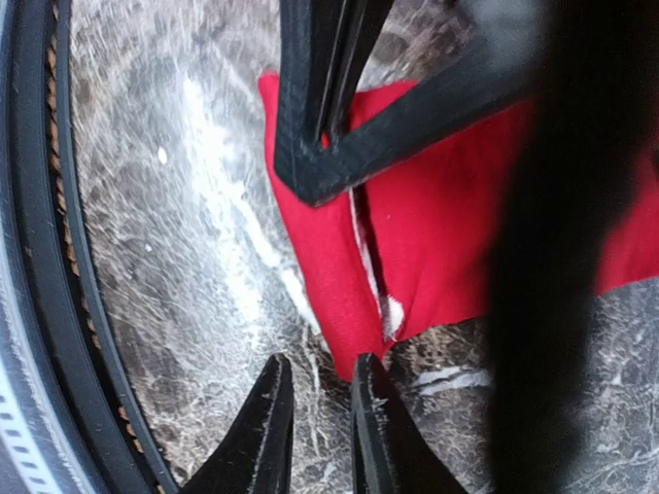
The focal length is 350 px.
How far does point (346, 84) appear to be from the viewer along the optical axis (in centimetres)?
8.3

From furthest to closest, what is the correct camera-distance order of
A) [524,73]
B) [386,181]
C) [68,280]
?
[68,280] → [386,181] → [524,73]

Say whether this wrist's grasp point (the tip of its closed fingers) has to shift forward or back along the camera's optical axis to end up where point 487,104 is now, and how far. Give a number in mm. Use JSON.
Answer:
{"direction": "back", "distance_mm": 34}

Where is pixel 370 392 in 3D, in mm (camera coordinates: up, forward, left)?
(-27, 62, -10)

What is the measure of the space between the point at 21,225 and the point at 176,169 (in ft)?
0.30

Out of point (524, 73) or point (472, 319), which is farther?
point (472, 319)

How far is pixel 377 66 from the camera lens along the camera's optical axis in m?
0.11

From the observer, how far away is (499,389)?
113 mm

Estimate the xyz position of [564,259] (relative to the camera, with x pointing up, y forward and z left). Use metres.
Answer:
(-0.004, 0.106, -0.089)

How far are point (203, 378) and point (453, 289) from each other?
9.4cm

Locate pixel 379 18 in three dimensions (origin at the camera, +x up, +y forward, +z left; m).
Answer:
(0.058, 0.076, -0.015)

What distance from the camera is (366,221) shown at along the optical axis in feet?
0.34

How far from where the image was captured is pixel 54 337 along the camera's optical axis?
12.5 centimetres

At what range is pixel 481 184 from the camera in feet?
0.34

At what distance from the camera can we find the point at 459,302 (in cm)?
10.7

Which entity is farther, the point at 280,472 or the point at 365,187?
the point at 365,187

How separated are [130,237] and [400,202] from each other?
0.318 ft

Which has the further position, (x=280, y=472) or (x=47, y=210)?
(x=47, y=210)

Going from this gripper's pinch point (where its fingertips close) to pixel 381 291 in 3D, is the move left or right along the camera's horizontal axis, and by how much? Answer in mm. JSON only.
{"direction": "right", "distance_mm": 18}

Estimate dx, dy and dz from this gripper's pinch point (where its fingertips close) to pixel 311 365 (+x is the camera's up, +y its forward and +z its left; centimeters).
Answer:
(-1.1, 3.7, 0.4)

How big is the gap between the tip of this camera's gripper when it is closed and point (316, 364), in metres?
0.04

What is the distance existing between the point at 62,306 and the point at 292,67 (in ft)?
0.44

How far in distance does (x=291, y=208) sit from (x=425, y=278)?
4.5 cm

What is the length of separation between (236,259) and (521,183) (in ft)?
0.33

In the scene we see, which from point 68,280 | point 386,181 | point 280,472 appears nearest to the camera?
point 280,472

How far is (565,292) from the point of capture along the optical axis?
108mm

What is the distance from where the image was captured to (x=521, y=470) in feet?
0.37
